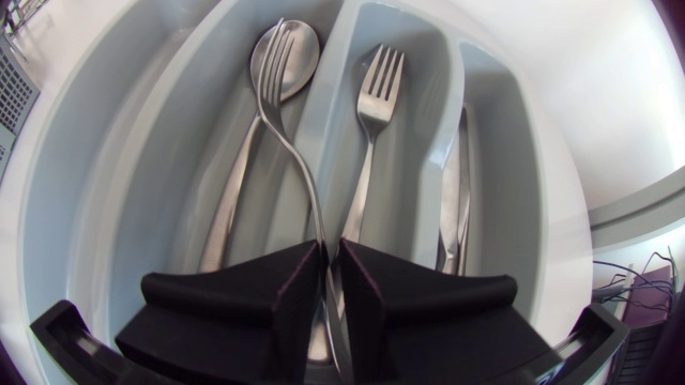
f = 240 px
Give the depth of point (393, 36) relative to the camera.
14.2 cm from the camera.
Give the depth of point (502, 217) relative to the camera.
14.1 cm from the camera.
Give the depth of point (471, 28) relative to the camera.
24.8 cm from the camera.
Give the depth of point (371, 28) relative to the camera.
13.8 cm from the camera.
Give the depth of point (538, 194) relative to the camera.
11.6 cm from the camera.
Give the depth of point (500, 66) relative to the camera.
13.2 cm from the camera.
